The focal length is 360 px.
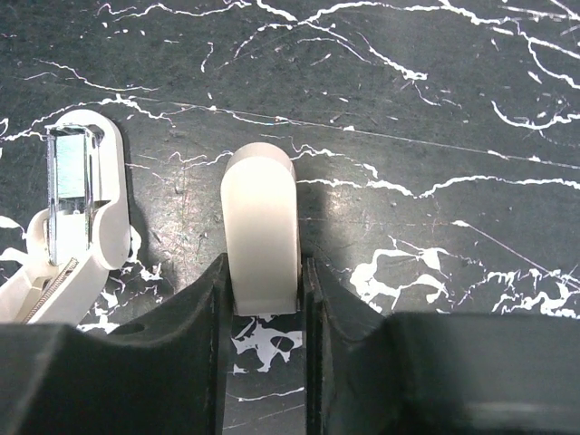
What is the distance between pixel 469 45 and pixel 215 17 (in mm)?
110

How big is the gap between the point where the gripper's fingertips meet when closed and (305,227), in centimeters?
2.0

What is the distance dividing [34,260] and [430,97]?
168 millimetres

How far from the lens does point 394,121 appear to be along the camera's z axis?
0.153 metres

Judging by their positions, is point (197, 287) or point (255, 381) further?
point (255, 381)

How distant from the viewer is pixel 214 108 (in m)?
0.153

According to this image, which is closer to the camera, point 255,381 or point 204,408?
point 204,408

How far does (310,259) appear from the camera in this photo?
138mm

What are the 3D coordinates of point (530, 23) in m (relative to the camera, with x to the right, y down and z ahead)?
(0.103, -0.085, 0.152)

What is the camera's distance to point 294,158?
0.502 feet

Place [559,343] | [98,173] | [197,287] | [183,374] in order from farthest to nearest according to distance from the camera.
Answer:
[98,173], [197,287], [183,374], [559,343]

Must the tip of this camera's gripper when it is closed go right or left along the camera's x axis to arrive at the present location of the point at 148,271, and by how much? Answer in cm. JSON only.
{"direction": "left", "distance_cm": 5.4}

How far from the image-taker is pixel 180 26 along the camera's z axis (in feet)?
0.499

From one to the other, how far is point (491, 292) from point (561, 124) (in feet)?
0.257

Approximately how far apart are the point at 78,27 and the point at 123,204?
0.080m

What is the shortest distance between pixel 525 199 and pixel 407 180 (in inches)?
2.05

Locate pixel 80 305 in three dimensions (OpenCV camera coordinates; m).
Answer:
(-0.070, 0.028, 0.118)

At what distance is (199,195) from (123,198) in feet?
0.103

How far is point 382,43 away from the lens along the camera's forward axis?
0.152 m

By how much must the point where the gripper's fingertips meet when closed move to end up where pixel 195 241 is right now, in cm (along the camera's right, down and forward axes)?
(-3.3, -0.8, 0.5)

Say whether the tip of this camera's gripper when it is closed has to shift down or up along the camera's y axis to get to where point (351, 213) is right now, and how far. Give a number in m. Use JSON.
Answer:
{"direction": "up", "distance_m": 0.020}

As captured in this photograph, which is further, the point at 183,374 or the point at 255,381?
the point at 255,381

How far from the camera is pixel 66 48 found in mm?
153

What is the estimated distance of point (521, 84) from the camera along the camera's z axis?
0.499ft

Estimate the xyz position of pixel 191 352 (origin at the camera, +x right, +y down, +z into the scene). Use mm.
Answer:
(-22, 29, 79)

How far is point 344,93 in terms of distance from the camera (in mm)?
152

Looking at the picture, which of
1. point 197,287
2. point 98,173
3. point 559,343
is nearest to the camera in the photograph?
point 559,343
